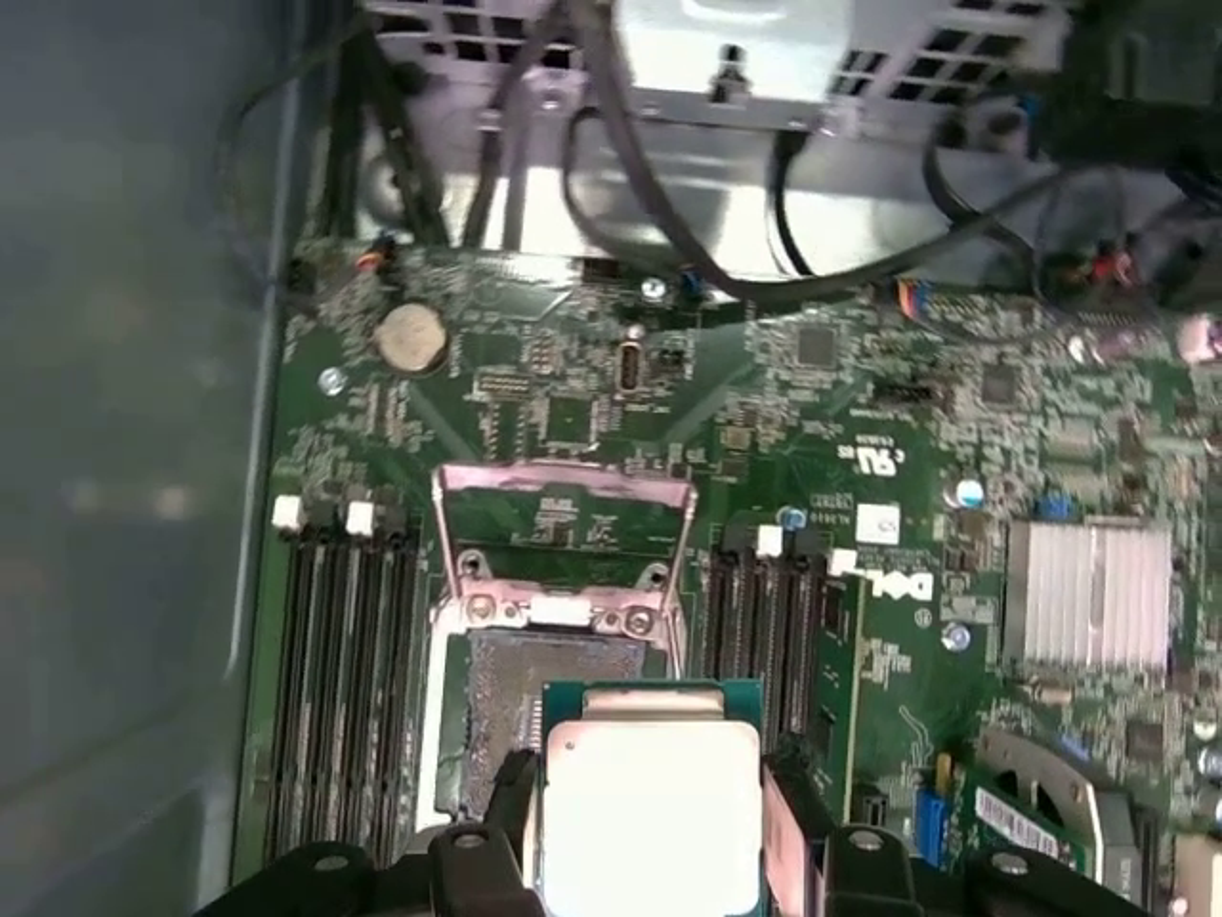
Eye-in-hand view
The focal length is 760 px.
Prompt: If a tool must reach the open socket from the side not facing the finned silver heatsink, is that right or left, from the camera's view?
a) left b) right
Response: a)

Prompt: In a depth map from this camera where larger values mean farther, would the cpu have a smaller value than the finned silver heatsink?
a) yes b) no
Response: a)

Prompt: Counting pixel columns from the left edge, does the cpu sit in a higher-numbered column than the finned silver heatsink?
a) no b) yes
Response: a)

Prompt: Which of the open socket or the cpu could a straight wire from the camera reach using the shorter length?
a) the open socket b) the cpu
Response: b)

